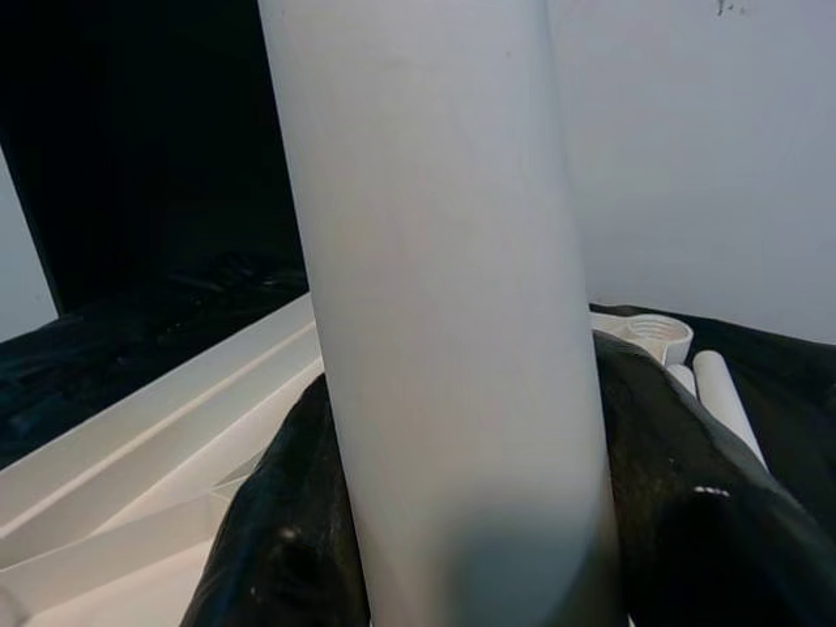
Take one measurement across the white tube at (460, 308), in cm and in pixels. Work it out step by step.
Real span ≈ 3.4 cm
Endpoints: (319, 328), (583, 292)
Span in pixels = √((583 − 319)² + (328 − 292)²) = 266 px
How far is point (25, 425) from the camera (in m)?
0.395
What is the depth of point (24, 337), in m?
0.535
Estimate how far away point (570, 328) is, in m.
0.064
